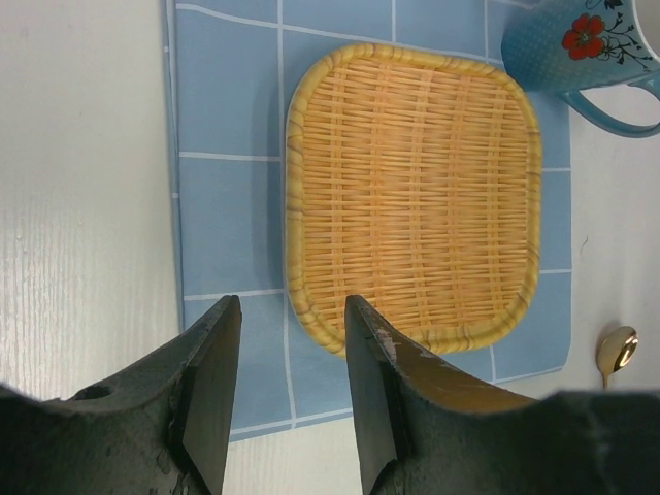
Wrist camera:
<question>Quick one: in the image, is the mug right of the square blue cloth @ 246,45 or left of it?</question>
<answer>right</answer>
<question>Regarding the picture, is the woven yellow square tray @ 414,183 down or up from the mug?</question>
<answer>down</answer>
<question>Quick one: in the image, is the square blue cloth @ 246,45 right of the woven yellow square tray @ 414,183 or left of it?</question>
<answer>left</answer>
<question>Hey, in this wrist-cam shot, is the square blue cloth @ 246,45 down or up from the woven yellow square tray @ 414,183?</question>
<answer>up</answer>
